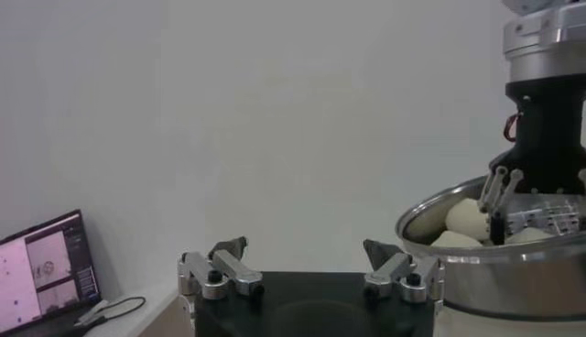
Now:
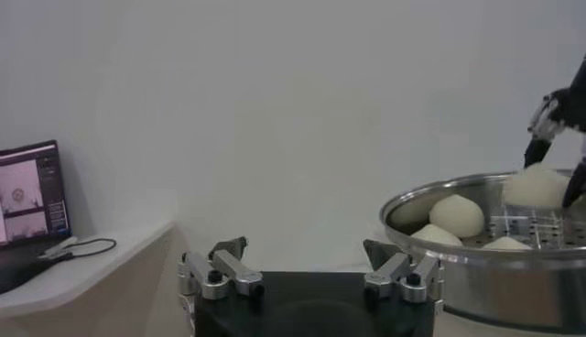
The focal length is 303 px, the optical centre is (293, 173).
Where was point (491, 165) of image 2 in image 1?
hidden
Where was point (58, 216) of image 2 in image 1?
[87, 282]
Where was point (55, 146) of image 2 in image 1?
[79, 214]
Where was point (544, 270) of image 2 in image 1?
[562, 257]
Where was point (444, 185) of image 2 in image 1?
[453, 191]
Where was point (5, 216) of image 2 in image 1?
[38, 290]
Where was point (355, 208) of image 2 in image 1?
[373, 228]
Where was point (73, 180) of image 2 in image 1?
[98, 245]
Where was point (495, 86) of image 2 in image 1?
[484, 89]
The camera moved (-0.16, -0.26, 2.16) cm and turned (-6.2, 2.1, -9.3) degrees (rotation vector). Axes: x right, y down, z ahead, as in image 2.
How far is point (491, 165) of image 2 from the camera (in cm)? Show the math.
Match in image 1: hidden, so can't triangulate
Estimated depth ≈ 68.2 cm
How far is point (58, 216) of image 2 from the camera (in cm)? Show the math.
Match in image 1: (87, 282)
Lens distortion: small
Without the rotation = (87, 282) rotated by (6.2, -2.1, 9.3) degrees = (64, 214)
Parallax in x = 64 - 58 = 6 px, too small to triangulate
Estimated depth ≈ 74.6 cm
